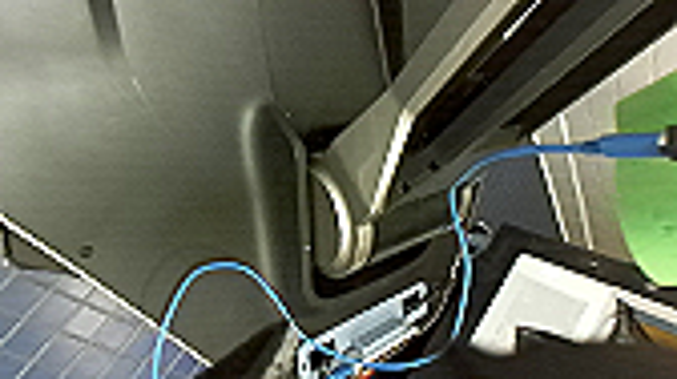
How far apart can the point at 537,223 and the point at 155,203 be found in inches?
64.69

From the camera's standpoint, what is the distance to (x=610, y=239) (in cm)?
157.6

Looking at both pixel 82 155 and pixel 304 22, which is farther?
pixel 304 22

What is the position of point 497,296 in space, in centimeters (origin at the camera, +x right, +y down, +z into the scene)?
(43.3, 25.7, 95.0)

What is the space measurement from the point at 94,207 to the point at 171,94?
0.107 m

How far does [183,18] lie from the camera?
29.5 centimetres

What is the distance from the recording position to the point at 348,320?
1.470ft

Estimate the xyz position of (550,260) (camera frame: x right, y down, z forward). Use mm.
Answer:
(561, 158, 933)

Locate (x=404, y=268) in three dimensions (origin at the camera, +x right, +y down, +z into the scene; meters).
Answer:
(0.091, 0.088, 0.462)

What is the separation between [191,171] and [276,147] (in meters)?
0.077

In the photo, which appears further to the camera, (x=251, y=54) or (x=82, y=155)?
(x=251, y=54)

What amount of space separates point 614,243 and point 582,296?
0.963 meters

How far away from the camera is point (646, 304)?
2.646ft

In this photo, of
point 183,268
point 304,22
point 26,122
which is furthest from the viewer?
point 304,22

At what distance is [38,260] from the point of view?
0.899 ft

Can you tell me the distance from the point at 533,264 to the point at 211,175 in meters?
0.912

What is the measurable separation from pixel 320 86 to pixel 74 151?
0.817 feet

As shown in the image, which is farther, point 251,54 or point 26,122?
point 251,54

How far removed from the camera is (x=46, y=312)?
0.533 m

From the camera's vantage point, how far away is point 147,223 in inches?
11.71

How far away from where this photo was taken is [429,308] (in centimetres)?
54.2

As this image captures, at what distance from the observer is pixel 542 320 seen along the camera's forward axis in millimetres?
871

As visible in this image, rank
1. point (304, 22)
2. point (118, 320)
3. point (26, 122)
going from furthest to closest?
point (118, 320) → point (304, 22) → point (26, 122)
